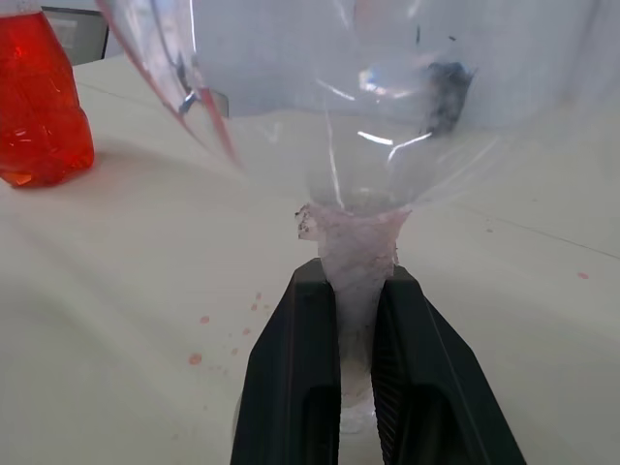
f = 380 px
> The spot at column 175, row 316 further away than the spot at column 49, row 33?
1. No
2. Yes
1
> For this image, determine the depth of the spot at column 361, row 234.
1. 340 mm
2. 200 mm
3. 118 mm
4. 69 mm
4
> The spot at column 161, row 369 vs the spot at column 394, row 213, which is nearer the lens?
1. the spot at column 394, row 213
2. the spot at column 161, row 369
1
